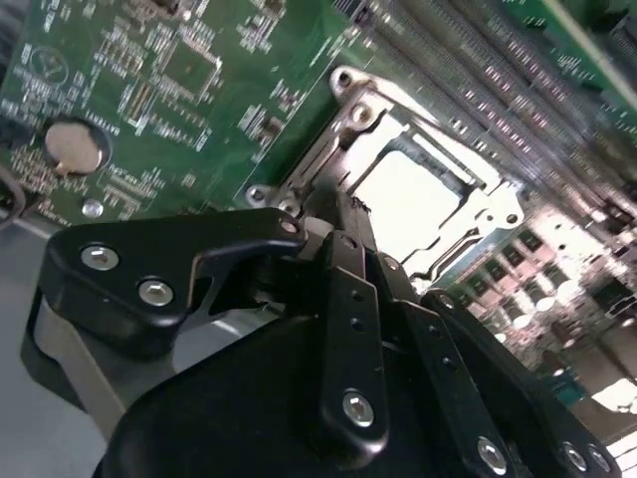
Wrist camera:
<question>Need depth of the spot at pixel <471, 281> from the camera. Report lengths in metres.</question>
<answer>0.192 metres from the camera.</answer>
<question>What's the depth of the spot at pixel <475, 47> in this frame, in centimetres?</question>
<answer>13.6 centimetres.</answer>
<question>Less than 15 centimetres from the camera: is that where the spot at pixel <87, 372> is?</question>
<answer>yes</answer>
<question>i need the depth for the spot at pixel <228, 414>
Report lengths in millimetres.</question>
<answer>Around 60 millimetres.</answer>
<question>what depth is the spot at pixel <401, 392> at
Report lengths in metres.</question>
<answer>About 0.079 metres.</answer>
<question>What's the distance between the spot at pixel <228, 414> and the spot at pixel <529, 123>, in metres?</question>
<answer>About 0.149 metres.</answer>
